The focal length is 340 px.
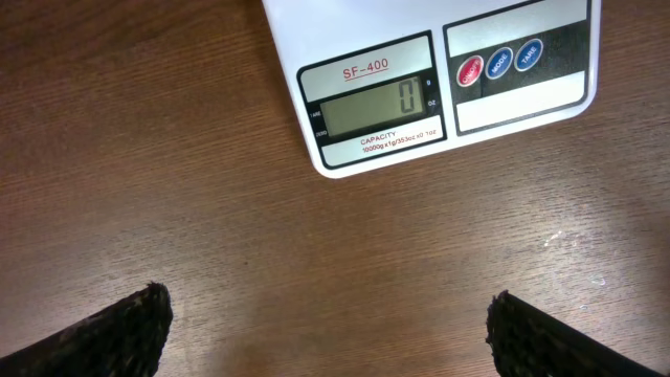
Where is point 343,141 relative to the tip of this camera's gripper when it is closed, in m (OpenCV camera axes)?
(0.005, -0.059, 0.088)

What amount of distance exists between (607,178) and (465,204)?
0.282 ft

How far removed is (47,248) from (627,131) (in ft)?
1.22

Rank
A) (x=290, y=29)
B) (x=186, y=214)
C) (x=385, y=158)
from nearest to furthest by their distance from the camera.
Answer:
1. (x=290, y=29)
2. (x=385, y=158)
3. (x=186, y=214)

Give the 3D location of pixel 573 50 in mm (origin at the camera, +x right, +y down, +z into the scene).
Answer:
(117, -68, 166)

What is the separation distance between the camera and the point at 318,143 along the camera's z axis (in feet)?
0.60

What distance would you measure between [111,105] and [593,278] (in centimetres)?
32.1

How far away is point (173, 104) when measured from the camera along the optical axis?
19.6cm

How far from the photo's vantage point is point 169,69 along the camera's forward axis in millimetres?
190

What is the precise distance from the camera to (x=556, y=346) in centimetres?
7.1

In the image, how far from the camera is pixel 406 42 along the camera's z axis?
0.16 meters

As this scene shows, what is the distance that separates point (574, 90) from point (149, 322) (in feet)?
0.69

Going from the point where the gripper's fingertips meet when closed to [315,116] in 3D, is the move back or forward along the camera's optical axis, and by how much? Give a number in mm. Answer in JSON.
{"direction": "forward", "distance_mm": 82}

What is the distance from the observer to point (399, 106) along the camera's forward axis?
0.18 m

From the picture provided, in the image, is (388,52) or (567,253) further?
(567,253)

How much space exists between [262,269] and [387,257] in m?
0.08

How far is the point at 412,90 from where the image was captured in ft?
0.57

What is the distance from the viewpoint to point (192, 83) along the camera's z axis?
0.630 ft

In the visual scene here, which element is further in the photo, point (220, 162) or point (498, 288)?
point (498, 288)

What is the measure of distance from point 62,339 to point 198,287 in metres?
0.18

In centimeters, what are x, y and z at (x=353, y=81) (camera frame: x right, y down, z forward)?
(0.9, -5.4, 17.1)

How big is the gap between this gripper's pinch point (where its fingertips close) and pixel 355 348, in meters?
0.17

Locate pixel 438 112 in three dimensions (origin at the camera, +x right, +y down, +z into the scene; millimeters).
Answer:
(54, -40, 178)

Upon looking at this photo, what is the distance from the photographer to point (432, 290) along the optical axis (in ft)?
0.75

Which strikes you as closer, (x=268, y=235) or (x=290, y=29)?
(x=290, y=29)

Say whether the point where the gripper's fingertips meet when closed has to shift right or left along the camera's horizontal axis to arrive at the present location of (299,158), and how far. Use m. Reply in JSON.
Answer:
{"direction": "left", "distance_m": 0.020}

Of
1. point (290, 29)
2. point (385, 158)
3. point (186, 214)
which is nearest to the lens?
point (290, 29)
